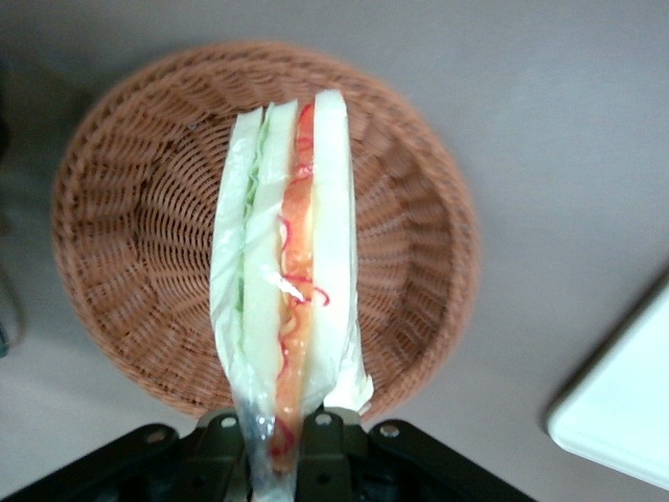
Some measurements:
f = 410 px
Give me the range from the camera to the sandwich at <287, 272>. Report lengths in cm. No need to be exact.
13 centimeters
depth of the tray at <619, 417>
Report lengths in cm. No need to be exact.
38 centimeters
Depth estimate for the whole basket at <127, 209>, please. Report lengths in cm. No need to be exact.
31 centimeters
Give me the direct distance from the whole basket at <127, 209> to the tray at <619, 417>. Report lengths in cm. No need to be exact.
47 centimeters
